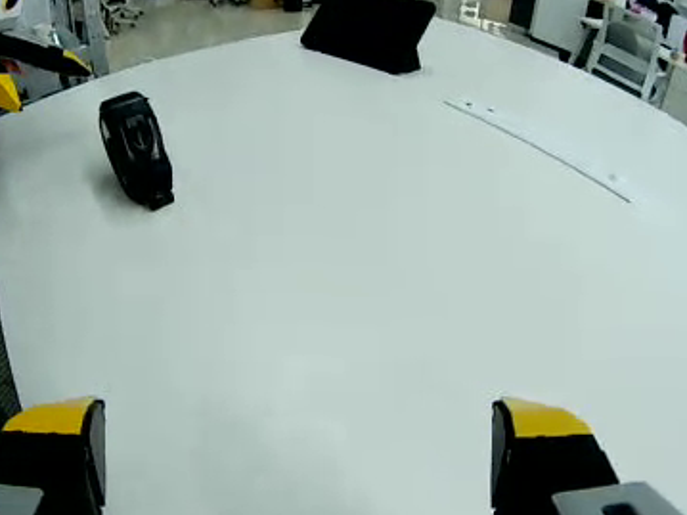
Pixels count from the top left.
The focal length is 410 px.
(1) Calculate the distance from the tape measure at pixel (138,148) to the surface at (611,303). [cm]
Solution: 42.8 centimetres
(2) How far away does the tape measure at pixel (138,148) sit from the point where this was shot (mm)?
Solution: 301 millimetres
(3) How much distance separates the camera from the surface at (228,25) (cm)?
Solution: 322.1 centimetres
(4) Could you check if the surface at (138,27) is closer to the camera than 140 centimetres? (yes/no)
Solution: no
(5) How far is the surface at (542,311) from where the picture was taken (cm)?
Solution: 28.7 centimetres
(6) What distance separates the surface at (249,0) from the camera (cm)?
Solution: 382.2 centimetres
